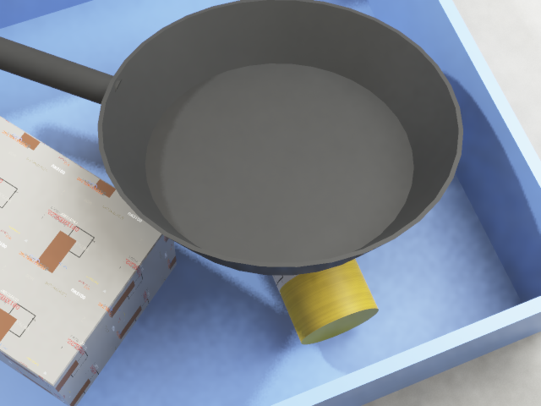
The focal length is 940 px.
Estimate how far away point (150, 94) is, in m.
0.67
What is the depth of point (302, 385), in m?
0.68
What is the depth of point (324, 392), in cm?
56.1
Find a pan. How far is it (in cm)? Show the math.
Pixel: (270, 131)
Edge pixels: (103, 162), (459, 108)
Span in the image = √((459 − 103)² + (162 − 108)²) = 360 px
Physical span ≈ 23.7 cm
Distance from the camera = focal length × physical span ÷ span in the image = 940 × 23.7 ÷ 360 = 61.9 cm
